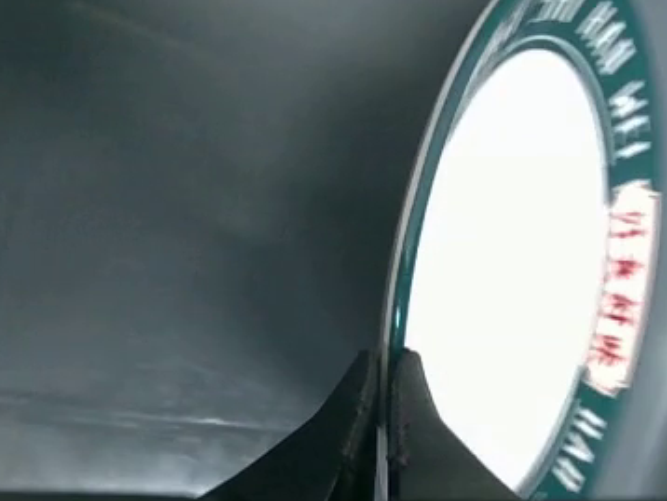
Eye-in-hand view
Q: Calculate the distance from pixel (408, 367) to pixel (285, 114).
(1) 10.2 cm
(2) 6.1 cm
A: 1
Q: Please tell me the depth of pixel (498, 144) as seen from the camera.
(1) 37.2 cm
(2) 21.1 cm
A: 2
Q: Report the depth value at pixel (354, 293).
(1) 65.8 cm
(2) 23.3 cm
(3) 32.9 cm
(4) 46.5 cm
A: 2
Q: Q: distance between pixel (334, 248) and pixel (585, 319)?
(1) 9.9 cm
(2) 2.4 cm
(3) 4.9 cm
(4) 20.1 cm
A: 1
Q: At what distance from the camera does pixel (334, 248) appear?
(1) 14.0 cm
(2) 8.7 cm
(3) 36.4 cm
(4) 22.6 cm
A: 4
Q: Check whether the distance from the camera to pixel (585, 319) is below 60 cm.
(1) No
(2) Yes
A: 2
Q: What is the Euclidean distance between pixel (517, 17) and pixel (498, 144)?
(1) 2.4 cm
(2) 3.6 cm
A: 2
Q: Pixel (517, 17) is how far from the camera?
(1) 87.1 cm
(2) 31.9 cm
(3) 19.3 cm
(4) 52.7 cm
A: 3
